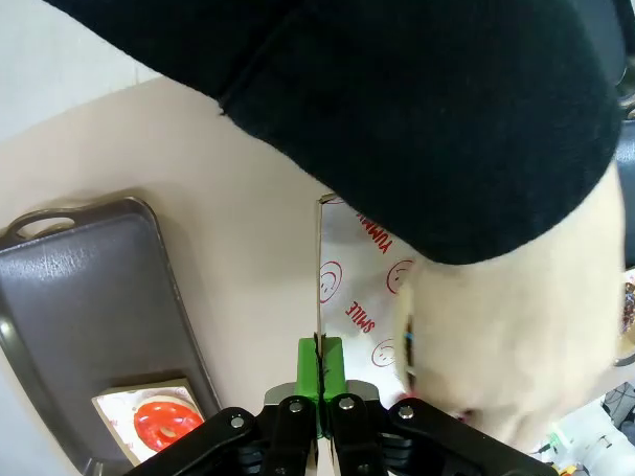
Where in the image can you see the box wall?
(318, 271)

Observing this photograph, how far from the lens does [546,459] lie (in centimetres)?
69.7

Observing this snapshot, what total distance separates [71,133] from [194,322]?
24.2 centimetres

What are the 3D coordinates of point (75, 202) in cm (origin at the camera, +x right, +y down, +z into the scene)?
(-25.4, -3.9, 34.2)

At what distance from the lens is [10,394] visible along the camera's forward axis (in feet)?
1.310

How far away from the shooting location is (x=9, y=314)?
0.363m

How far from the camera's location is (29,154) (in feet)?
1.059

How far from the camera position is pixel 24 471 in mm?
446

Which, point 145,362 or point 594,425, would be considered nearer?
point 145,362

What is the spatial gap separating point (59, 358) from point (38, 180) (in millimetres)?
223

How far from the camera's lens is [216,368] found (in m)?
0.407

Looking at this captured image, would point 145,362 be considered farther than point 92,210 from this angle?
Yes

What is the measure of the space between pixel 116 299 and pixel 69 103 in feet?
0.716

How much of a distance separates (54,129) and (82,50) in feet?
0.287

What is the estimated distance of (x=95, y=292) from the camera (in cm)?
36.7

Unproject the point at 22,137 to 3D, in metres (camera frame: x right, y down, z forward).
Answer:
(-0.325, -0.113, 0.317)

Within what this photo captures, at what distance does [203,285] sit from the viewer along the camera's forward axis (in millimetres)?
378

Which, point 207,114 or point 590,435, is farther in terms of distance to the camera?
point 590,435
